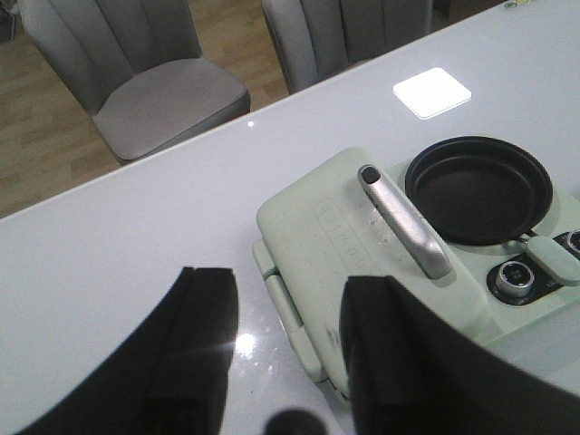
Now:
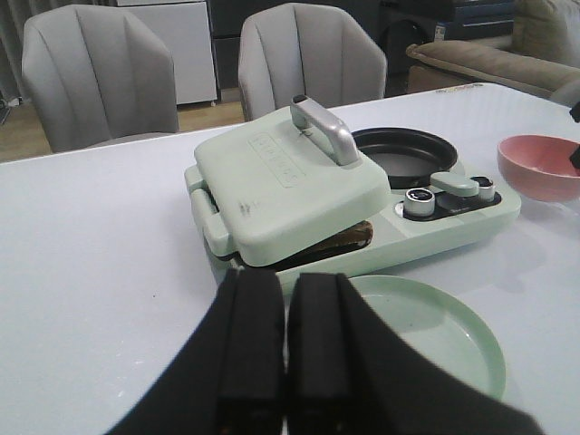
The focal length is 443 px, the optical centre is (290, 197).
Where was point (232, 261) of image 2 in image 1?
[328, 382]
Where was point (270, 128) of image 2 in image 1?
[335, 191]
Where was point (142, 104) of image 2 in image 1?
[158, 32]
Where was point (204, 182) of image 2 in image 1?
[276, 269]
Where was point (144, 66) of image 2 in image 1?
out of view
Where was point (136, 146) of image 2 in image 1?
[179, 153]
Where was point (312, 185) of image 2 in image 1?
hidden
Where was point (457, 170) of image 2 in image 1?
[551, 205]
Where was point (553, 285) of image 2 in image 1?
out of view
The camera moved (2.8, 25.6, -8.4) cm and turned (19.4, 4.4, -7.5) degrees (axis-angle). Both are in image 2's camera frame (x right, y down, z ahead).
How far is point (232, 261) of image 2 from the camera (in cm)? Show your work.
In image 1: (328, 382)
Lens distortion: small
Without the rotation = (328, 382) rotated by (-19.4, -4.4, 7.5) degrees = (257, 598)
Disparity in y = 598 - 261 = 337 px
Pixels from centre = 598 - 197 = 401 px
Depth = (focal length · move down - pixels from centre · move ahead) / disparity = (443 · 25.6 - 401 · (-8.4)) / 337 = (11340.8 - (-3368.4)) / 337 = 14709.2 / 337 = 43.6 cm
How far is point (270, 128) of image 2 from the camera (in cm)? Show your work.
In image 1: (335, 191)
Lens distortion: small
Without the rotation = (335, 191) rotated by (-19.4, -4.4, 7.5) degrees = (292, 350)
Disparity in y = 350 - 128 = 222 px
Pixels from centre = 350 - 197 = 153 px
Depth = (focal length · move down - pixels from centre · move ahead) / disparity = (443 · 25.6 - 153 · (-8.4)) / 222 = (11340.8 - (-1285.2)) / 222 = 12626 / 222 = 56.9 cm
